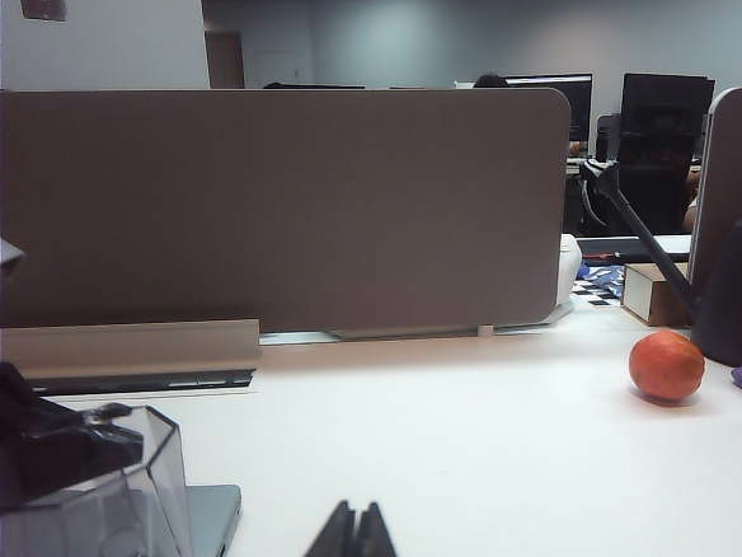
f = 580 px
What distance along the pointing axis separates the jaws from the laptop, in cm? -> 22.0
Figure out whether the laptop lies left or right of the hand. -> left
